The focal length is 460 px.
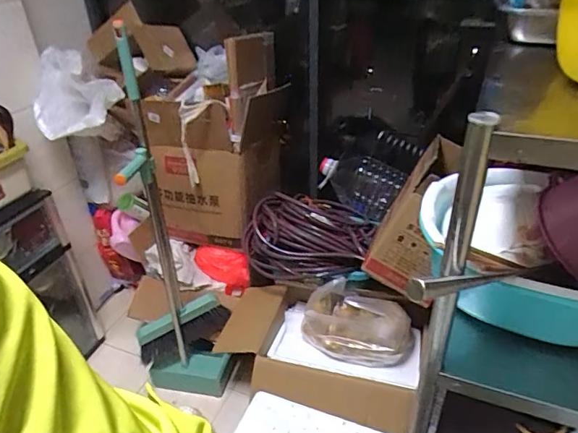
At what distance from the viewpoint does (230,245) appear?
1.573 metres

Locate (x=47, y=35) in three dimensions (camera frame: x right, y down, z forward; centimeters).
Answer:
(-71.6, -53.4, 136.2)

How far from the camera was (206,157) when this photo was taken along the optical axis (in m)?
1.450

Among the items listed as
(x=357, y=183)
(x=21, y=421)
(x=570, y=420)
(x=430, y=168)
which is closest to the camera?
(x=21, y=421)

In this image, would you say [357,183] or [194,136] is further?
[357,183]

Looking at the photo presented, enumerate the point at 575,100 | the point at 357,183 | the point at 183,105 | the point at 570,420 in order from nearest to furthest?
the point at 575,100, the point at 570,420, the point at 183,105, the point at 357,183

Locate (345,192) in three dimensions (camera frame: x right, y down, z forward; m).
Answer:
(0.209, -0.087, 1.714)

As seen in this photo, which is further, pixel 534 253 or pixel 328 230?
pixel 328 230

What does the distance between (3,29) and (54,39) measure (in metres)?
0.133

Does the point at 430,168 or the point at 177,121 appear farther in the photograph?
the point at 177,121

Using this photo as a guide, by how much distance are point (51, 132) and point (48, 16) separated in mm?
348

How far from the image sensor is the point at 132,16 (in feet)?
4.934

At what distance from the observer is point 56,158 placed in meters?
1.567

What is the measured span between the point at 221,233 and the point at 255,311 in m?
0.296

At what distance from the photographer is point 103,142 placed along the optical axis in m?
1.586

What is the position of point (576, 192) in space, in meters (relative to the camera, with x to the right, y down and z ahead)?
(0.343, -0.028, 0.555)

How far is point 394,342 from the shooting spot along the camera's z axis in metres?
1.262

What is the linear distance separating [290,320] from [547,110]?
3.610ft

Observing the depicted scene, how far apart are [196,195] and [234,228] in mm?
167

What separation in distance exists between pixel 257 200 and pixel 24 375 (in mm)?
1273

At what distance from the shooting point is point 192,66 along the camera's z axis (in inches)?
62.31

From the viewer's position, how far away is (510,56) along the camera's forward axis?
25.56 inches

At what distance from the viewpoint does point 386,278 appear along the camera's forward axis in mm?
1244
